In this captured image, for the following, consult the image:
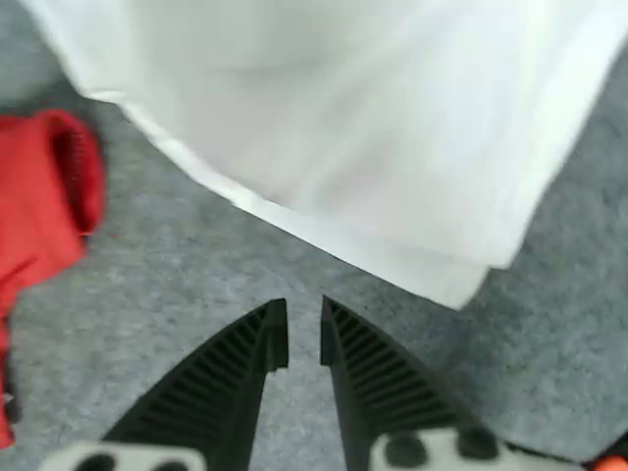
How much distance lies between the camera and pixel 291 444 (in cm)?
22.0

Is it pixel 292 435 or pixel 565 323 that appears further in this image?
pixel 292 435

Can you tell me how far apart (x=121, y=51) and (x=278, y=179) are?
7.6cm

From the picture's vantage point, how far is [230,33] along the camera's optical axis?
0.165m

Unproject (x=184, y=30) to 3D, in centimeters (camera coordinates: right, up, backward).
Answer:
(-4.7, 7.6, -16.5)

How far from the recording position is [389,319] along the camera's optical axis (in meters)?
0.197

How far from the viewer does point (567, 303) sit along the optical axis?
192 mm

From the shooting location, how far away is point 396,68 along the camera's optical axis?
0.544ft

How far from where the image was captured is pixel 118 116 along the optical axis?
0.175m

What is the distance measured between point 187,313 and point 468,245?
0.127 metres

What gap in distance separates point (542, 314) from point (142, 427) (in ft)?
0.565

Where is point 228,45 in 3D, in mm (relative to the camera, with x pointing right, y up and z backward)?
(-32, 71, -166)

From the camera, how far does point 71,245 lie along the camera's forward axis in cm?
17.6

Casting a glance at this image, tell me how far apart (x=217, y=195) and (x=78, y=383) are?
0.387ft

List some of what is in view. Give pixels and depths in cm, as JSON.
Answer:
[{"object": "red shirt", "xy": [39, 206], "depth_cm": 15.8}]

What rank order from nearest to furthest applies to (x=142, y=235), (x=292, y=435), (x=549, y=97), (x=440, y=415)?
(x=440, y=415) → (x=549, y=97) → (x=142, y=235) → (x=292, y=435)

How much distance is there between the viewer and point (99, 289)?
0.652 feet
